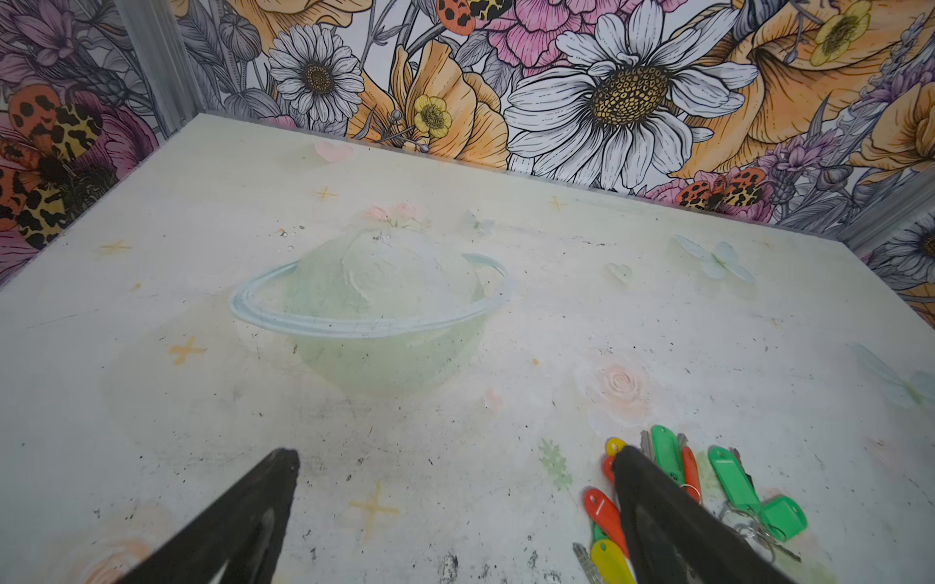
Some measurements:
gap fingertips the yellow tag at 608,558 - 212mm
